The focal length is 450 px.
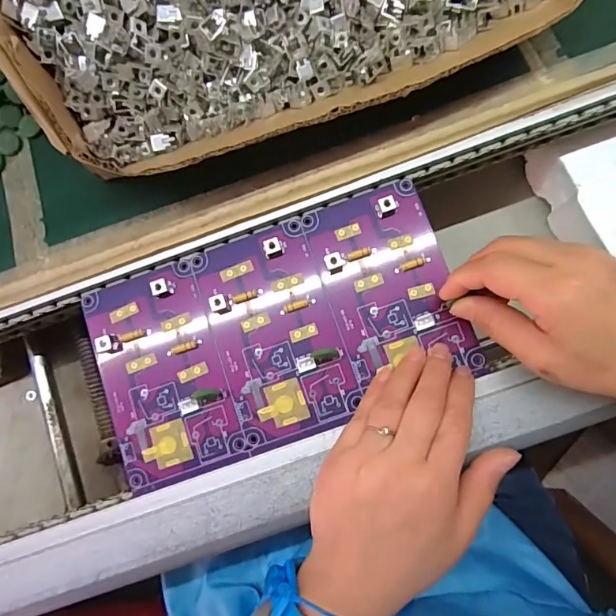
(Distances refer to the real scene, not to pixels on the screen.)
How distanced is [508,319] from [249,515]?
198 millimetres

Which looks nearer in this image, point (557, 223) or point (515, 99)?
point (515, 99)

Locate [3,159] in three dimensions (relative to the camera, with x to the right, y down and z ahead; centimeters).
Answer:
(-23.0, -11.3, 34.4)

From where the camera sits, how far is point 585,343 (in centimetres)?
23.1

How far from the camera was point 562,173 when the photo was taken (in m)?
0.371

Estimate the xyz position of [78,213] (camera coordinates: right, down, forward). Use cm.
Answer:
(-16.9, -6.9, 33.4)

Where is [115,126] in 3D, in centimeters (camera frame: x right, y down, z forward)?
(-12.7, -12.0, 30.0)

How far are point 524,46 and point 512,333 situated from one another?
0.206m

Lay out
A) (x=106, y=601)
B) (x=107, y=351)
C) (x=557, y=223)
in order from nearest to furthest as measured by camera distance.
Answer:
(x=107, y=351), (x=557, y=223), (x=106, y=601)

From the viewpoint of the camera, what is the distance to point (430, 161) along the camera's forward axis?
32.0 cm

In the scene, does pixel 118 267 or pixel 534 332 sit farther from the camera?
pixel 118 267

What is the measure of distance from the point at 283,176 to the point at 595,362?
0.219 m

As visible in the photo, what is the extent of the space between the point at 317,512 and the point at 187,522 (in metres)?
0.087

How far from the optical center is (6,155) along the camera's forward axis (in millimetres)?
343

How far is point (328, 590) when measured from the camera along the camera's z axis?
0.253 m

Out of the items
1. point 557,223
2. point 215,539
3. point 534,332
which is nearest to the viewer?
point 534,332

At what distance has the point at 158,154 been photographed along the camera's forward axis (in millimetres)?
300

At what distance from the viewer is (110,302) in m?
0.330

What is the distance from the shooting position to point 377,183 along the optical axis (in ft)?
1.061

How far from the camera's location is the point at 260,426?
1.003 ft

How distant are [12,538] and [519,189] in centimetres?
49.9

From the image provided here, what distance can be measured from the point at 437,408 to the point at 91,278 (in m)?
0.252

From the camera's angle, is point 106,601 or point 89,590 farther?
point 106,601
